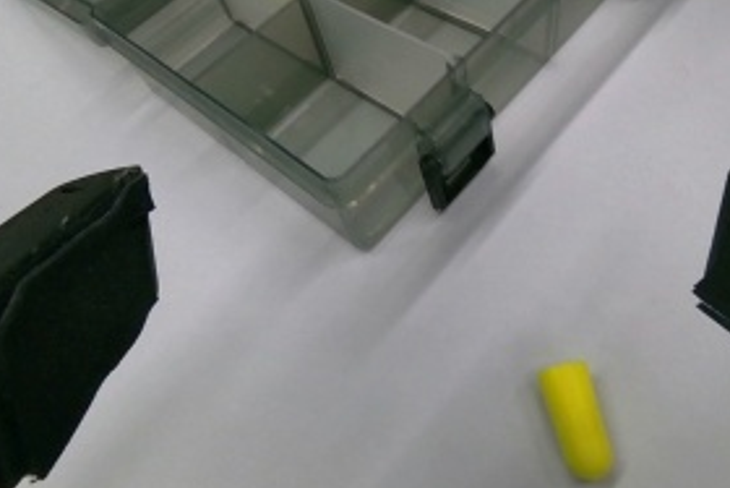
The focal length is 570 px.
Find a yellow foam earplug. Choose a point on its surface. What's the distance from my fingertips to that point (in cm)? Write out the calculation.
Where the fingertips would meet: at (441, 195), depth ≈ 11.2 cm
Yellow foam earplug: at (564, 379), depth ≈ 13.3 cm
Forward = object depth − fingertip depth = 13.3 − 11.2 = 2.1 cm
Right of the fingertips ≈ 3.1 cm
Down from the fingertips ≈ 4.4 cm
Distance = √(forward² + right² + down²) = √(2.1² + 3.1² + 4.4²) = 5.8 cm
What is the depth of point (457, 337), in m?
0.154
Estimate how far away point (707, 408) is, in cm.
13.4
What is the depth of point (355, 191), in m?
0.145
